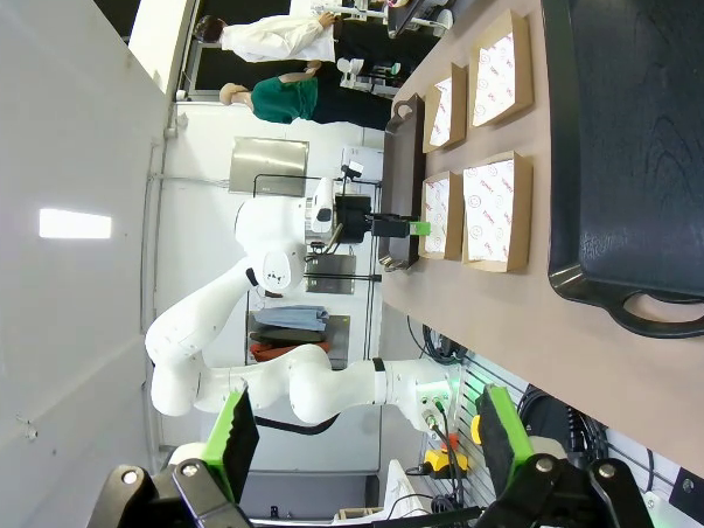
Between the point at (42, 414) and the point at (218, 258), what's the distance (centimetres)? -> That's roughly 259.3 centimetres.
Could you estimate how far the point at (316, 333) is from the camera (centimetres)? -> I'd say 420.0 centimetres.
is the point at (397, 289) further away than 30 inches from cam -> Yes
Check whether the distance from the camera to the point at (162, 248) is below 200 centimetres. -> No
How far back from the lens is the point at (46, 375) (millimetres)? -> 2067 millimetres, roughly.
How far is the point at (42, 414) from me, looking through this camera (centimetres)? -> Somewhere near 197.3 centimetres.
